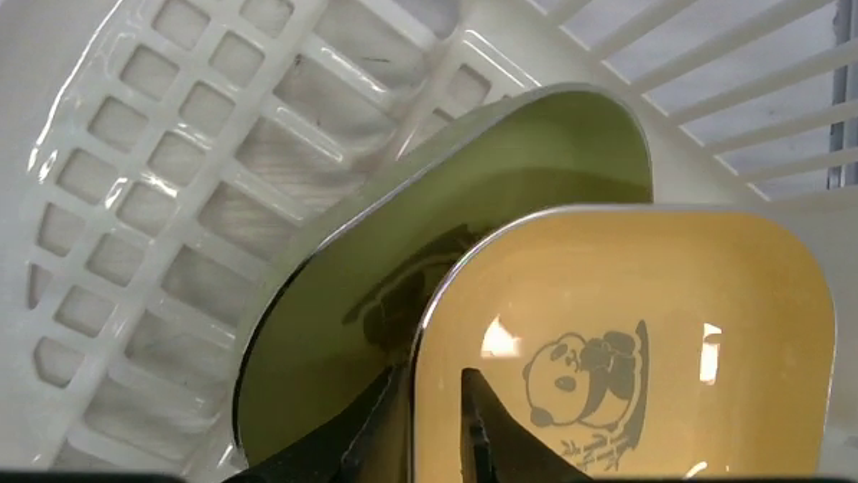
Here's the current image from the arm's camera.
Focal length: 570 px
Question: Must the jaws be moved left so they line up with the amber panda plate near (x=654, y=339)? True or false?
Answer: False

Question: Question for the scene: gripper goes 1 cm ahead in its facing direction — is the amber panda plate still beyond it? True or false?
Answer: True

